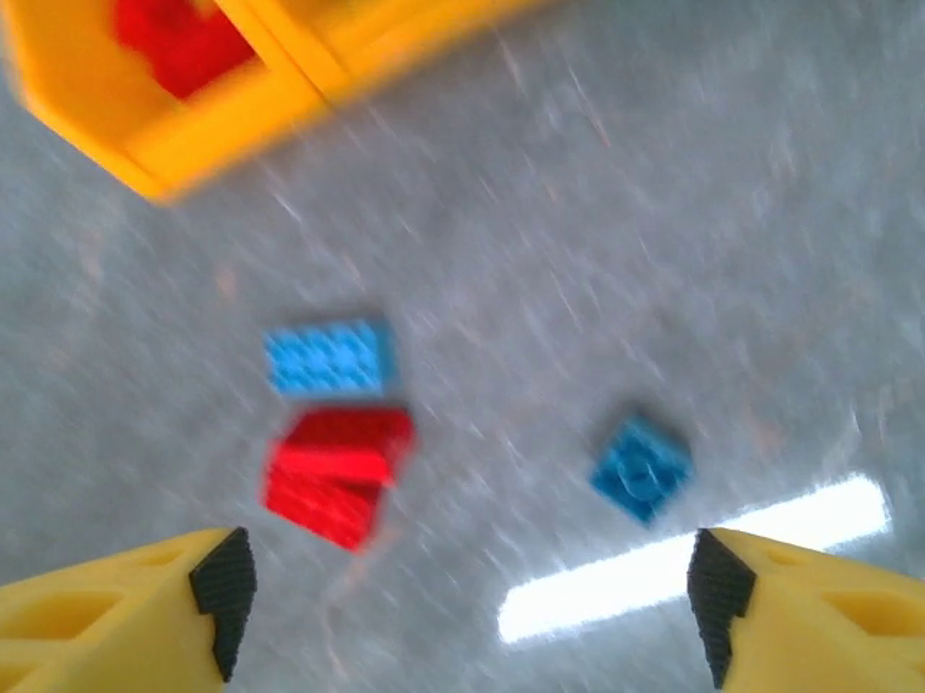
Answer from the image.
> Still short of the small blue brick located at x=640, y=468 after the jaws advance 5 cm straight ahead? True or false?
True
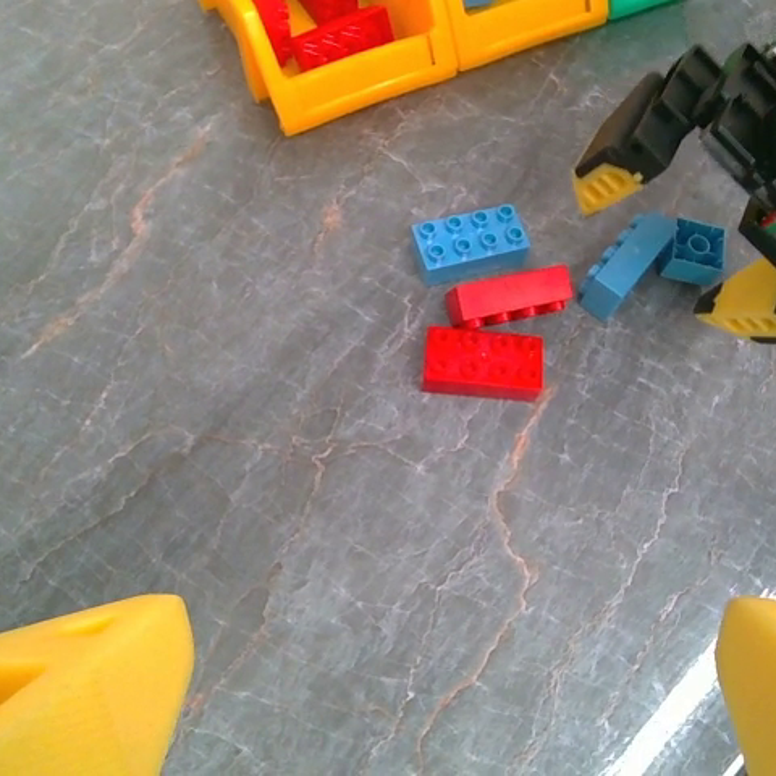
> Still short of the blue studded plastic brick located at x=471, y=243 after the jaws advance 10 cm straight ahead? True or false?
True
